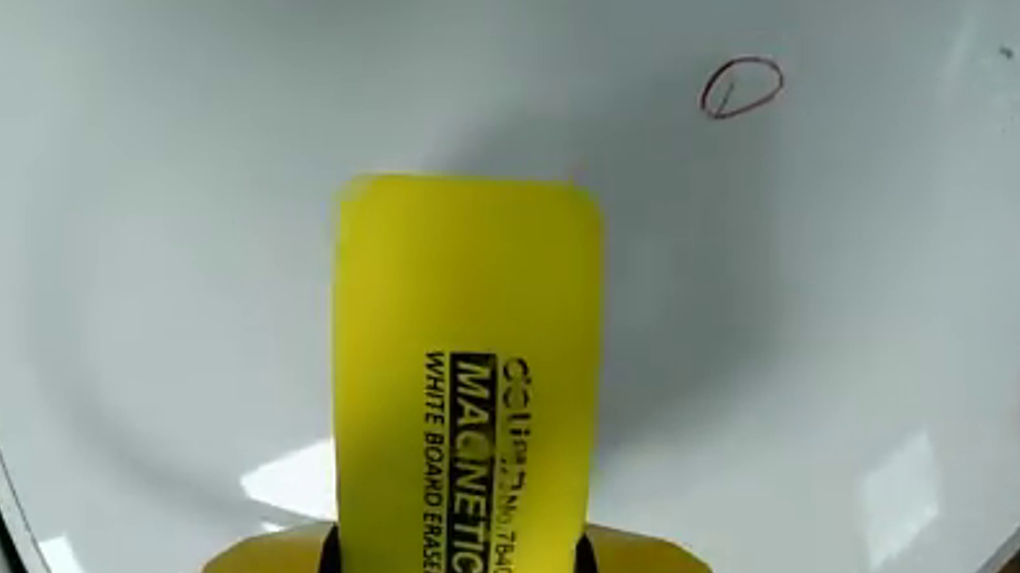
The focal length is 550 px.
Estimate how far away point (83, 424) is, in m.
0.171
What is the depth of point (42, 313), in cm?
17.3
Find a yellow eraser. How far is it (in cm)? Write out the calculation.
Pixel: (463, 272)
Opposite edges: (336, 436), (592, 436)
Apparent size = 592 - 336 = 256 px
Actual size ~ 4.3 cm
Distance = focal length * actual size / apparent size = 550 * 4.3 / 256 = 9.2 cm
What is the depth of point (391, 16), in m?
0.171
